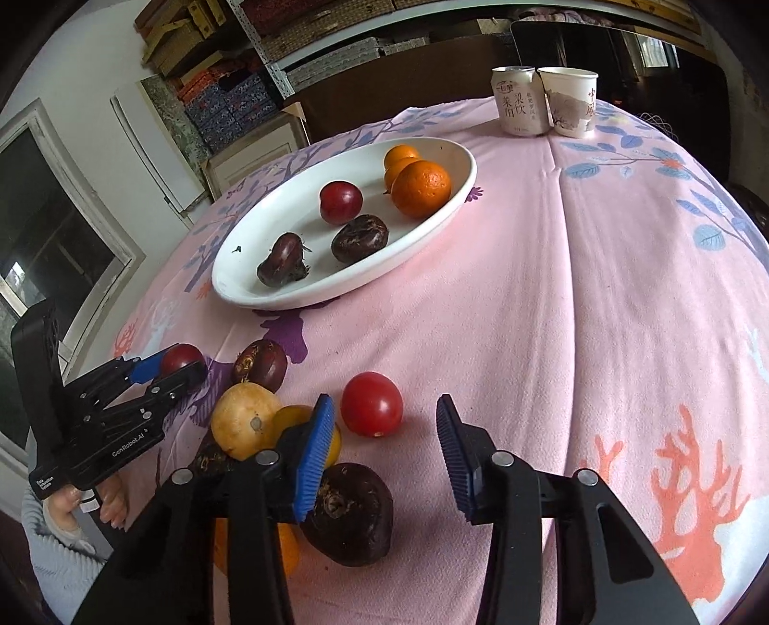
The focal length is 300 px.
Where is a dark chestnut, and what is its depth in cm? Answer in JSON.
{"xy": [366, 233], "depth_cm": 18.8}
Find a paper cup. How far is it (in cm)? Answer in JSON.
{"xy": [564, 107], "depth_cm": 21.5}
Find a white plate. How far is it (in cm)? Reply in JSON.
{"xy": [292, 207], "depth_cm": 31.8}
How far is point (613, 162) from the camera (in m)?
0.186
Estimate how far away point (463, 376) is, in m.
0.140
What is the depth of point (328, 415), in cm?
10.4
